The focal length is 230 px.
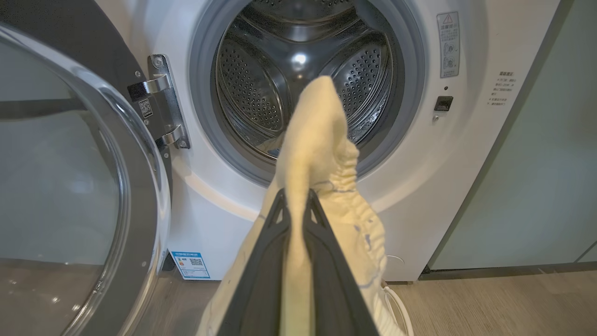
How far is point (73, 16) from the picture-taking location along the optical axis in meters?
0.182

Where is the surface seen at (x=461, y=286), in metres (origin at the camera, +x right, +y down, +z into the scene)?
(0.445, 0.330, 0.597)

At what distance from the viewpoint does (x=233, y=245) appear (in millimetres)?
502

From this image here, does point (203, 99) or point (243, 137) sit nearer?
point (203, 99)

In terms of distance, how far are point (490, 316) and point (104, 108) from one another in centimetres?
83.8

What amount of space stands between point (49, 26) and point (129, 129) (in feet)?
0.328

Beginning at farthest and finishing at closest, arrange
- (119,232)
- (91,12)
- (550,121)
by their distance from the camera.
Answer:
(550,121), (119,232), (91,12)

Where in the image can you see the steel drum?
(303, 70)

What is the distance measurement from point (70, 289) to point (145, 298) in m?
0.077

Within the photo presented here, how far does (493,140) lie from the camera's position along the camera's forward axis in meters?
0.344

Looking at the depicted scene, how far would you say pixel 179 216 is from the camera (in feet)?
1.478

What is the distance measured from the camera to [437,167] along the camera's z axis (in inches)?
14.73

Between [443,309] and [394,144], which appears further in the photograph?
[443,309]

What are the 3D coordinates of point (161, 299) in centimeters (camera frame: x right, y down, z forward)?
(-36.2, 36.1, 59.4)

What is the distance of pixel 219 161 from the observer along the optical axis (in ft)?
1.282

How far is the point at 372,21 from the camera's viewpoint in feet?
0.938

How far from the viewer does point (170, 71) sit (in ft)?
1.002

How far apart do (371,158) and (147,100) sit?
340mm

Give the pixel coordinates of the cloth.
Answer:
(321,154)
